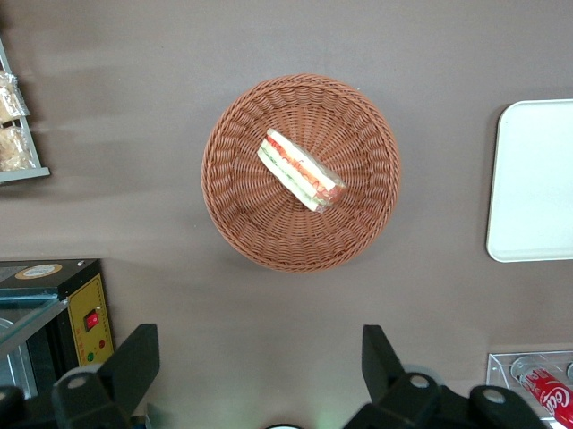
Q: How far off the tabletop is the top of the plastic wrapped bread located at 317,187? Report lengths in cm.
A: 13.2
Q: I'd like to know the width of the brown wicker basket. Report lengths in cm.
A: 29.3
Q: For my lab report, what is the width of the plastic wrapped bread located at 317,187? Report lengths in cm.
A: 5.3
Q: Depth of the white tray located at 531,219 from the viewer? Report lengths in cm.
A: 58.9
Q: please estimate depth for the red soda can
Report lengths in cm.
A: 57.7
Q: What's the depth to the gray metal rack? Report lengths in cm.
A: 48.3
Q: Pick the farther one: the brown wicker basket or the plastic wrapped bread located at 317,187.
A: brown wicker basket
